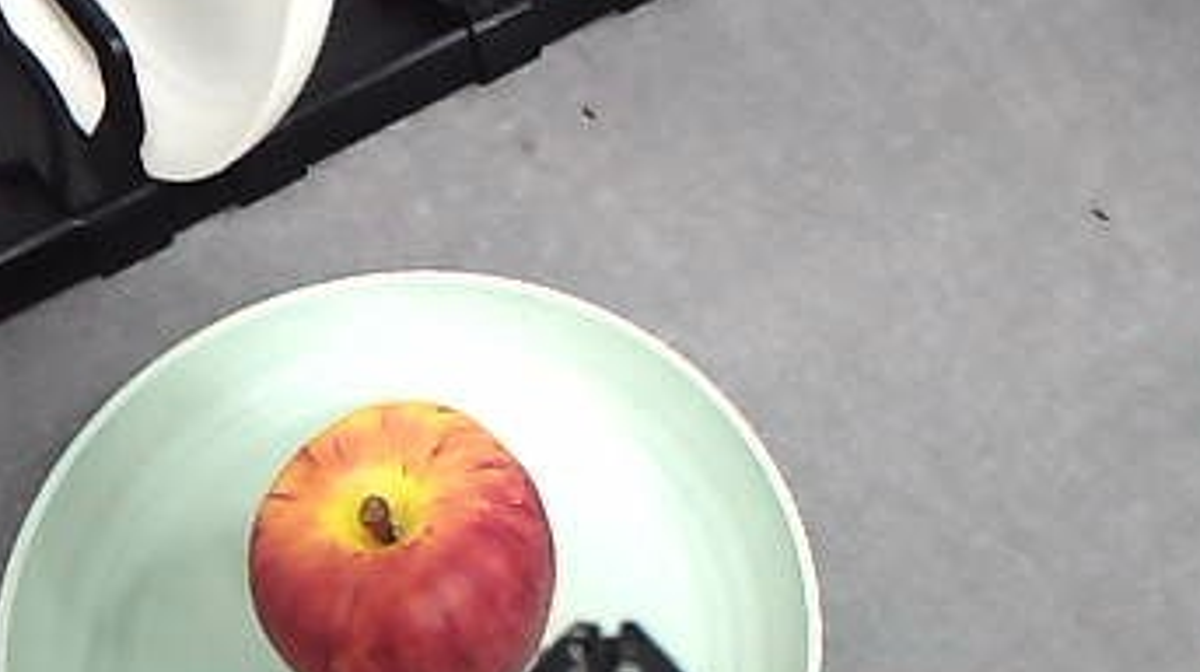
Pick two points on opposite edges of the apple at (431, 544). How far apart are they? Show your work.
Actual size ≈ 6.8 cm
Opposite edges: (288, 659), (523, 471)
Size in pixels = √((523 - 288)² + (659 - 471)²) = 301 px
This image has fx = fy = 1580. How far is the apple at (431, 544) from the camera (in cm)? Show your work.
Depth = focal length × actual size / size in pixels = 1580 × 6.8 / 301 = 35.7 cm
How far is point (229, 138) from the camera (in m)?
0.429
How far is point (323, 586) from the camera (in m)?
0.351
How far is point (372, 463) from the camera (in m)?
0.366
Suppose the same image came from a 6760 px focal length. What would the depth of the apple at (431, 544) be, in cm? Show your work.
Depth = focal length × actual size / size in pixels = 6760 × 6.8 / 301 = 152.7 cm
